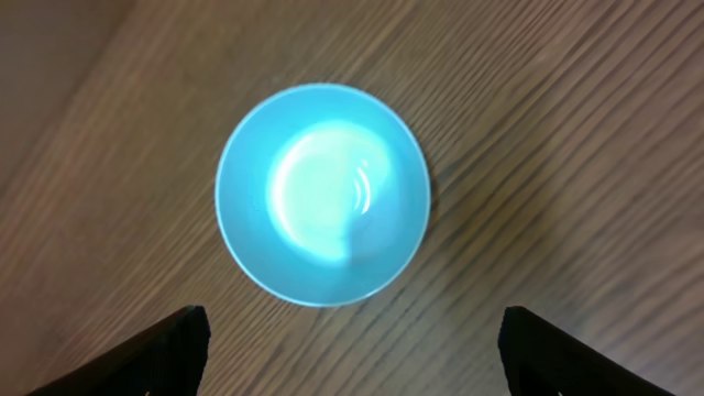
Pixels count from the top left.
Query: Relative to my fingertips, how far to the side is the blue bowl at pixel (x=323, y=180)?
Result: 0.7 inches left
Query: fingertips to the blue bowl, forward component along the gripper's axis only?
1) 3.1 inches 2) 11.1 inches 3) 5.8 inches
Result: 3)
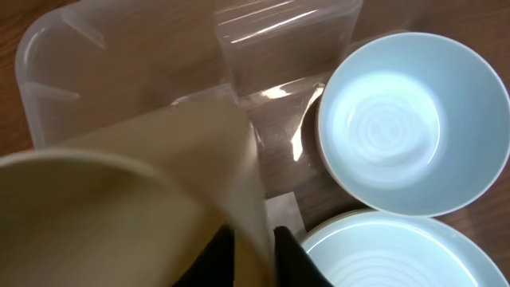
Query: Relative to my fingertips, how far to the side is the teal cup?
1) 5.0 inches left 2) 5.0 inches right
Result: 2)
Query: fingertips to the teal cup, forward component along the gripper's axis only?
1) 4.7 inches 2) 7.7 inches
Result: 1)
